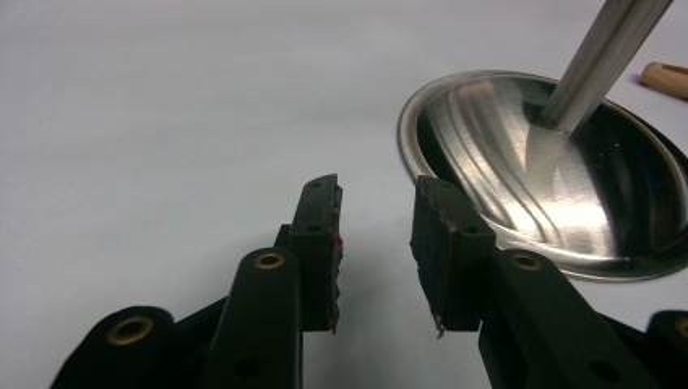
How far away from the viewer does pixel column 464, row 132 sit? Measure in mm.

182 millimeters

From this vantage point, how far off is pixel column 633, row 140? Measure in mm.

180 millimeters

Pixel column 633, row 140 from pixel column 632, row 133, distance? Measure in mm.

5 millimeters

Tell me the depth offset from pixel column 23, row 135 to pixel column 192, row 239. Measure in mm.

-33 millimeters

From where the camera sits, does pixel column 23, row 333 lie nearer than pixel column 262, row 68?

yep

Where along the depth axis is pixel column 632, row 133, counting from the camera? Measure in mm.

183 millimeters

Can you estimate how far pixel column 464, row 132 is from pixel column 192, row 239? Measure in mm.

139 millimeters

